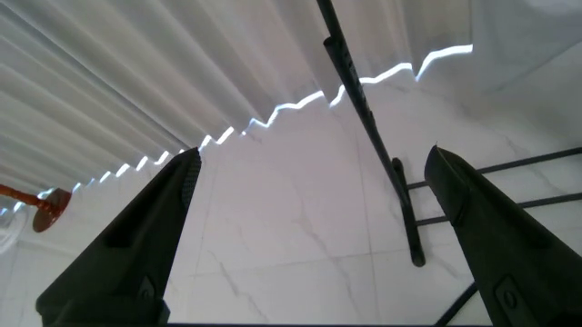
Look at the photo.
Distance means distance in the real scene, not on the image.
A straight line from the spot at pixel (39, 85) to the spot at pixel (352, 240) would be 63 in long.
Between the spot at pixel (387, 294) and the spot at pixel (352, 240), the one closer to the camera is the spot at pixel (387, 294).
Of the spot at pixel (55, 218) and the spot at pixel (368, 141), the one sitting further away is the spot at pixel (55, 218).
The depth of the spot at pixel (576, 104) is 38 in.
